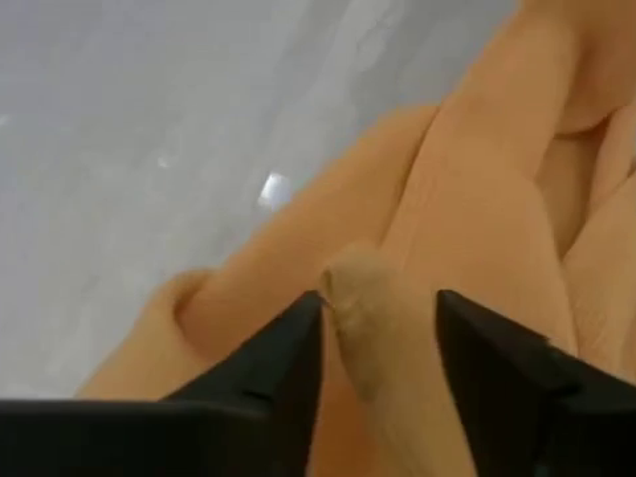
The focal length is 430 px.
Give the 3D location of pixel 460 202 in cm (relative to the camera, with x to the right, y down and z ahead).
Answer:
(6.4, -1.6, 19.1)

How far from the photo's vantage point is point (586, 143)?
0.821 ft

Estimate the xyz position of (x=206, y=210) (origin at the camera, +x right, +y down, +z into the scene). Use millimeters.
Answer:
(-53, -14, 208)

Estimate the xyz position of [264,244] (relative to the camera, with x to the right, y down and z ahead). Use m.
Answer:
(-0.023, 0.003, 0.184)

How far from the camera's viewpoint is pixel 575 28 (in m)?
0.227

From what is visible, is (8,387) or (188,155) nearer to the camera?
(8,387)

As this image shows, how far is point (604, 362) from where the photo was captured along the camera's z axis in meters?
0.164

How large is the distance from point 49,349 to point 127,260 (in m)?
0.044

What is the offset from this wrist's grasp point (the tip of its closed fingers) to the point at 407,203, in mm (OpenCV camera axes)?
(25, -36, 84)

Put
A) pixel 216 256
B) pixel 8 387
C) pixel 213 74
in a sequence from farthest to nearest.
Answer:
pixel 213 74 > pixel 216 256 > pixel 8 387

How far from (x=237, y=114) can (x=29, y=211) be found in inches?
4.29

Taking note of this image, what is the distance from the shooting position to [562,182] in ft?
0.763

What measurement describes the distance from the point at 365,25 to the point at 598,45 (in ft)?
0.478

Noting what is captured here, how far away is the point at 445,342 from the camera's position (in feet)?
0.311

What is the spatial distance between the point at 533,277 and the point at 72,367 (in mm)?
186

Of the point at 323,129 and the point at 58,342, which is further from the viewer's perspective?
the point at 323,129

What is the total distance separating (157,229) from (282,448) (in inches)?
6.08

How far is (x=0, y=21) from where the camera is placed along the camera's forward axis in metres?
0.229

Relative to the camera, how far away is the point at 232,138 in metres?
0.230

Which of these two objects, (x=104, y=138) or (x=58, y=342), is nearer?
(x=58, y=342)

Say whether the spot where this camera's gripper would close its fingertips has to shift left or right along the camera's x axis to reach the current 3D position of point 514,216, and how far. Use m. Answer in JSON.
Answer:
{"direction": "right", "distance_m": 0.073}

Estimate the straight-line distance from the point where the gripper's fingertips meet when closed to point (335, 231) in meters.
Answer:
0.082

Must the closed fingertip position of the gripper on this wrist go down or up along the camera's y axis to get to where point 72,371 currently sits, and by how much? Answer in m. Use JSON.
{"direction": "down", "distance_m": 0.031}

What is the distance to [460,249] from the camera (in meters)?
0.180

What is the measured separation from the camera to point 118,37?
0.793 ft

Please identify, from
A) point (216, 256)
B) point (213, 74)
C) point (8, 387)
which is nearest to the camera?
point (8, 387)

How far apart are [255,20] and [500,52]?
15.0cm
